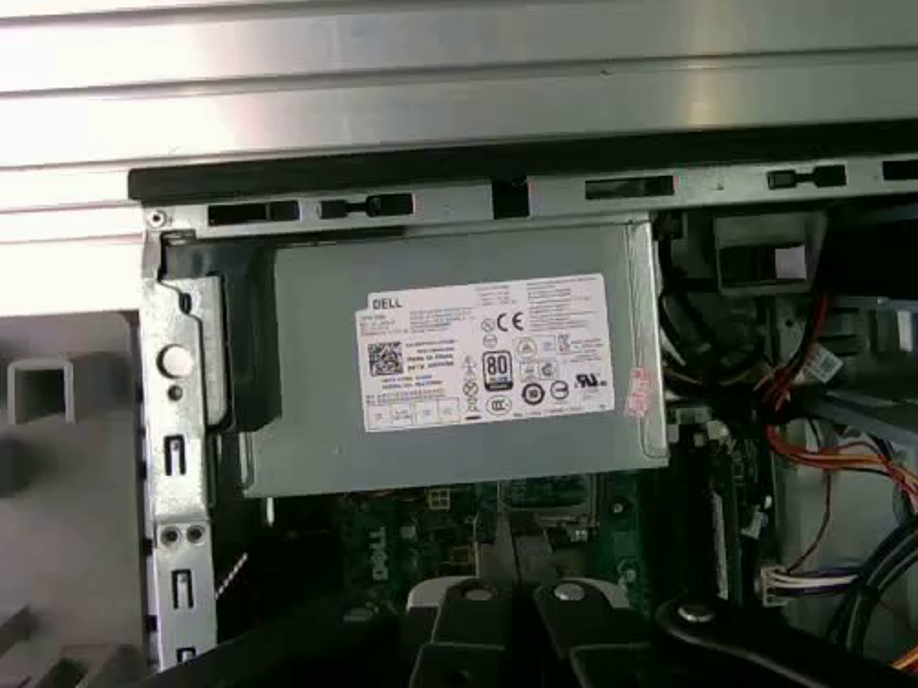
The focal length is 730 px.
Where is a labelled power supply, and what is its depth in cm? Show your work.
Location: (459, 359)
Edges: (278, 370), (657, 341)
Apparent size = √((657 − 278)² + (370 − 341)²) = 380 px
Real size ≈ 11.7 cm
Distance from the camera = focal length × real size / apparent size = 730 × 11.7 / 380 = 22.5 cm
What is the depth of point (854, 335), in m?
0.372
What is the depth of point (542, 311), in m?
0.223
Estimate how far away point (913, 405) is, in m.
0.307
